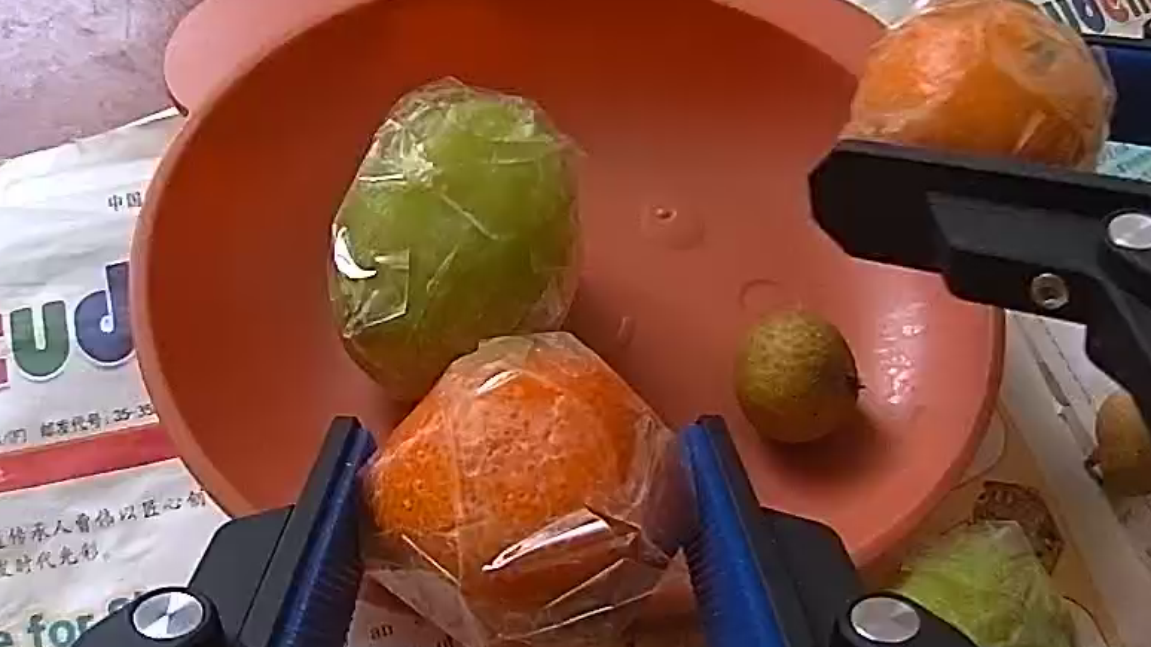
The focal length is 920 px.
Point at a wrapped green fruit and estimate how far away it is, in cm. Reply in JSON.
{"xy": [457, 238], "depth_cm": 13.8}
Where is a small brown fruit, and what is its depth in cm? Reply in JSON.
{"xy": [794, 375], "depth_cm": 15.0}
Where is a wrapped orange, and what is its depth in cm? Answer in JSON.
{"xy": [524, 506], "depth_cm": 9.4}
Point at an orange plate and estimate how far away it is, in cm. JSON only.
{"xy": [672, 82], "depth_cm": 19.5}
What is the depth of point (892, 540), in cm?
13.0
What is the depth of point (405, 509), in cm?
9.9
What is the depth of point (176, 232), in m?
0.150
